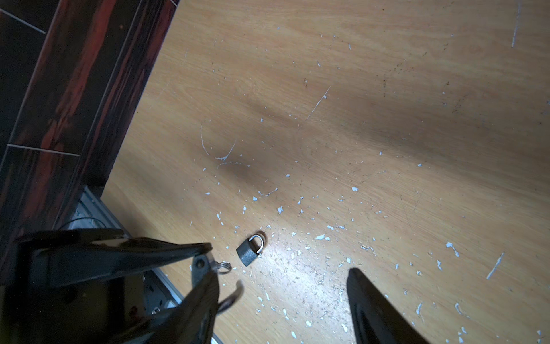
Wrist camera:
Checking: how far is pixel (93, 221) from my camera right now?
Roughly 501 millimeters.
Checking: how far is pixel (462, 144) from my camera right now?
Roughly 231 millimeters.
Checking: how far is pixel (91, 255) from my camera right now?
Roughly 111 millimeters.
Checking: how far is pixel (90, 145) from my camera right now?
Roughly 508 millimeters.
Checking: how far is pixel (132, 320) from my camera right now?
Roughly 142 millimeters.
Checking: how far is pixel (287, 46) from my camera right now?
Roughly 342 millimeters.
